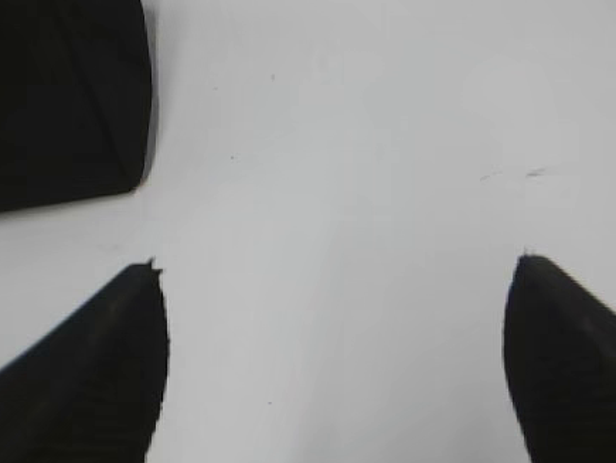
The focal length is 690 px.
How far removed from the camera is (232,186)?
1.278ft

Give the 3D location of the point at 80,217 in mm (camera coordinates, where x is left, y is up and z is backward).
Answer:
(122, 8, -384)

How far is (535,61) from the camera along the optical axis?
16.68 inches

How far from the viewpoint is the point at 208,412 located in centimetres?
33.4

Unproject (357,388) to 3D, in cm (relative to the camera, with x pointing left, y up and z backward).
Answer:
(-2.4, -7.4, -33.6)

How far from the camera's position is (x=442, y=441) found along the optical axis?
323mm

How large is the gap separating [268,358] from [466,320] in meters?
0.100

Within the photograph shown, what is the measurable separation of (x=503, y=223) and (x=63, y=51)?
235 millimetres

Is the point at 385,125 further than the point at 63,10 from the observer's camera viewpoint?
Yes

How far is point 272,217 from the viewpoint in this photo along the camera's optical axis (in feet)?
1.246

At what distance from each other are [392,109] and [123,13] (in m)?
0.163

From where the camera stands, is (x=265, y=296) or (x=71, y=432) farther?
(x=265, y=296)

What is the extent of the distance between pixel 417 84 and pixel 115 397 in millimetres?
351

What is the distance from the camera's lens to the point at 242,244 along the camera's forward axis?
14.68 inches

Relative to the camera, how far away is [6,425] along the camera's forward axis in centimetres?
7.6

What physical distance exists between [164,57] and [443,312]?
233 millimetres

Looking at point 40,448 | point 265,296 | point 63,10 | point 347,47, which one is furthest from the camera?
point 347,47

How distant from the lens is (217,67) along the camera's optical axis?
430mm

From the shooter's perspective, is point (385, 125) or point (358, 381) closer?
point (358, 381)

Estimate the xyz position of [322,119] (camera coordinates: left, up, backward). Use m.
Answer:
(-0.008, 0.066, -0.408)

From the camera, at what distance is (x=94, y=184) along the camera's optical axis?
375 mm

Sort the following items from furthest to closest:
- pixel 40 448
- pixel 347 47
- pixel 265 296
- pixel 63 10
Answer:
pixel 347 47 → pixel 265 296 → pixel 63 10 → pixel 40 448

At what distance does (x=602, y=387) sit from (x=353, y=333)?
0.265m
